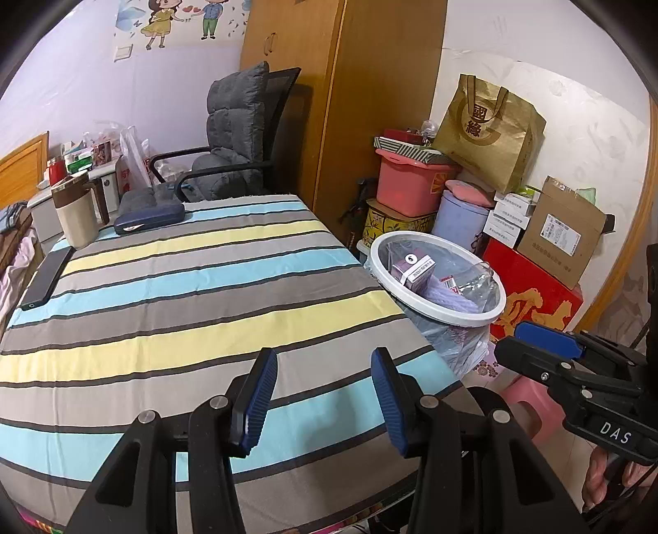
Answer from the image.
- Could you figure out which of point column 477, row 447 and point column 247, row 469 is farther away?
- Point column 247, row 469
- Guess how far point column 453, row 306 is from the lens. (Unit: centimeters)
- ~32.3 centimeters
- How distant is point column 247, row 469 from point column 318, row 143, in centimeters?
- ~77.1 centimeters
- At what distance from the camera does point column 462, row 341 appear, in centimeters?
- ~30.6 centimeters
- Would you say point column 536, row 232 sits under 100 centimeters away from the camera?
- Yes
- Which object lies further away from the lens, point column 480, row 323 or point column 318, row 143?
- Point column 318, row 143
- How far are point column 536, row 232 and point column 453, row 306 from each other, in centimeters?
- ~53.2 centimeters
